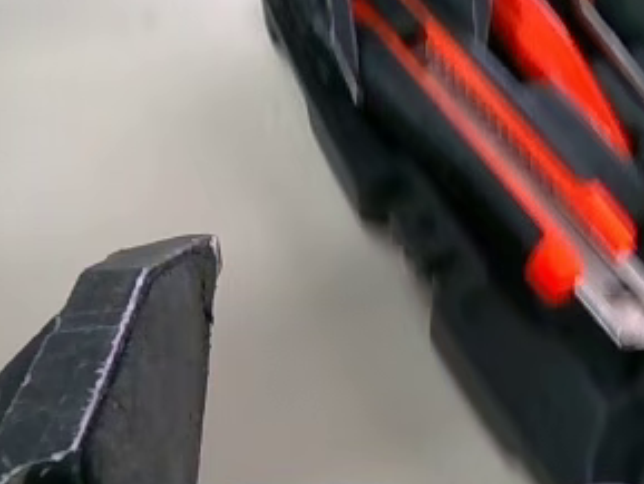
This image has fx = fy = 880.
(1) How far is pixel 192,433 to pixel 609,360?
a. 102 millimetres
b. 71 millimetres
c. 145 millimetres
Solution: c. 145 millimetres
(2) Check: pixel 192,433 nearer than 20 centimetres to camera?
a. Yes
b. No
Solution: a. Yes
